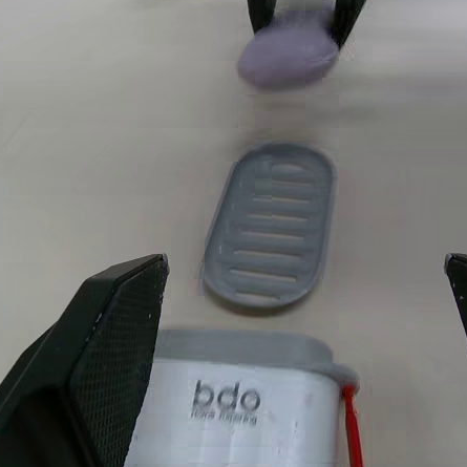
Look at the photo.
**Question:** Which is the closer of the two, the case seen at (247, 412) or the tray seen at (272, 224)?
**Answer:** The case.

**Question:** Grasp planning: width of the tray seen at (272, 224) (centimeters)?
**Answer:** 5.8 centimeters.

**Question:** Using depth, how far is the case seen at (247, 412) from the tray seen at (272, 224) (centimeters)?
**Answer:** 10.7 centimeters.

